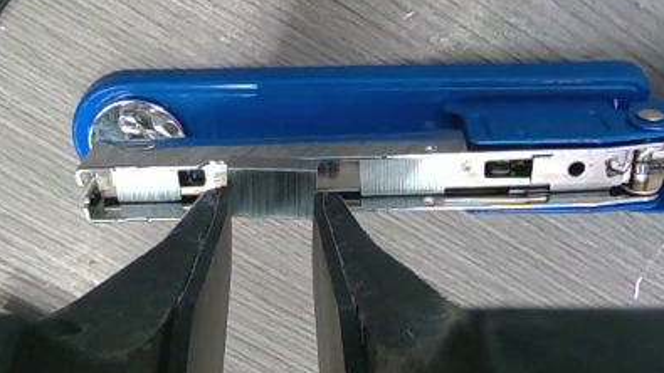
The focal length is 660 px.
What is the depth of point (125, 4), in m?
0.18
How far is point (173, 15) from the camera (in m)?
0.17
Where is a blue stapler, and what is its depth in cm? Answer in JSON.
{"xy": [543, 136], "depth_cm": 15.3}
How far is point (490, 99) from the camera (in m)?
0.17
